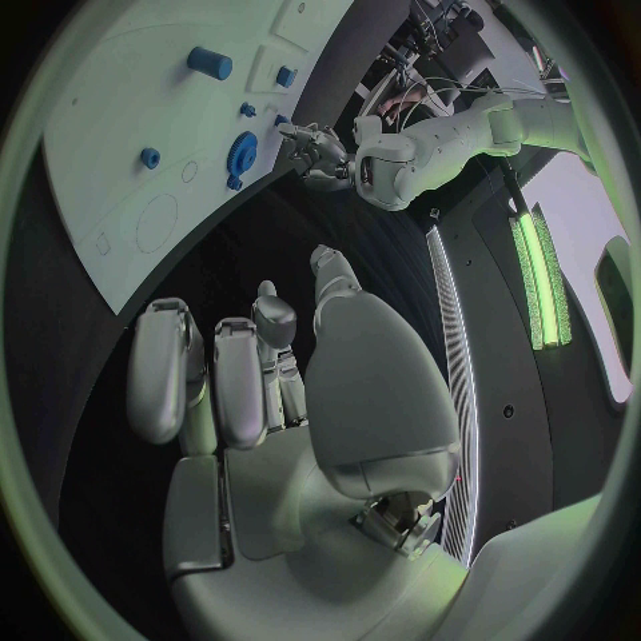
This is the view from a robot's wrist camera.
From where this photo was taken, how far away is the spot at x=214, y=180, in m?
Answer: 0.208
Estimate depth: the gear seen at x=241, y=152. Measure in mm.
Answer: 206
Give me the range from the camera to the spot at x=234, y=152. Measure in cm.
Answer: 19.7
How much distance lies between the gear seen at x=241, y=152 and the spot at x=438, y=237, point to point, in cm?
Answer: 345.7
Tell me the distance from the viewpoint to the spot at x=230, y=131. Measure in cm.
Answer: 17.1
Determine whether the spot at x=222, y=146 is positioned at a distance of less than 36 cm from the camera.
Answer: yes
